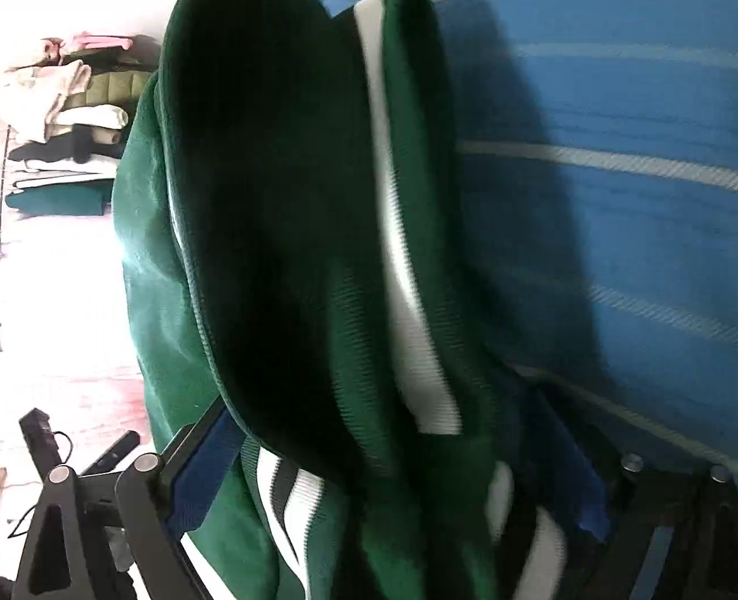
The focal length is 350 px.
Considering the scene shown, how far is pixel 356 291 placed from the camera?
0.263ft

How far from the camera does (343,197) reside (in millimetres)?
78

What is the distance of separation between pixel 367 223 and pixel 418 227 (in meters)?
0.011

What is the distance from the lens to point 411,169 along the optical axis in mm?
74

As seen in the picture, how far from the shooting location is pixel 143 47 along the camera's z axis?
3.301 feet

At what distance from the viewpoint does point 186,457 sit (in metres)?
0.076

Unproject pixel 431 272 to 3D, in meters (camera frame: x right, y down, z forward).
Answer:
(0.014, -0.006, 0.076)

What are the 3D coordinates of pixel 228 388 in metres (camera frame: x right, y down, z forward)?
(-0.033, 0.021, 0.077)

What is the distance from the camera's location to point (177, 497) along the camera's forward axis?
0.066 metres

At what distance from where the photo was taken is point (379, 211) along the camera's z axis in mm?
78

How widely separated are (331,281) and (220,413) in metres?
0.053

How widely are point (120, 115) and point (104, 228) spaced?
19.40 inches

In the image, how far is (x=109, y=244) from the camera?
1.286 meters

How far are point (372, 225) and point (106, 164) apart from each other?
150.8 cm

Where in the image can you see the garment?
(299, 220)
